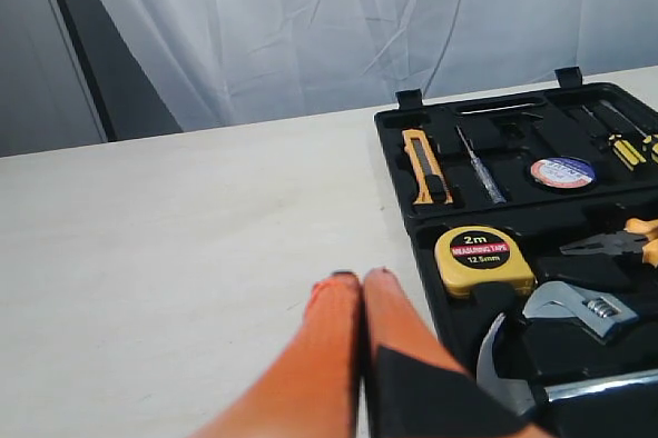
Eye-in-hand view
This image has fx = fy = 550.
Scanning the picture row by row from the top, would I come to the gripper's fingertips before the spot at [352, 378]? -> yes
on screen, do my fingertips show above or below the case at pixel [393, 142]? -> below
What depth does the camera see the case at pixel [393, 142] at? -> about 558 millimetres
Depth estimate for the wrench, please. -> about 339 millimetres
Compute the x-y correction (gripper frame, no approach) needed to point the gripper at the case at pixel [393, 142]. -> right: 38 millimetres / down: 100 millimetres
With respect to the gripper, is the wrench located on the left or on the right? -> right
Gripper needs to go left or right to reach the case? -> right
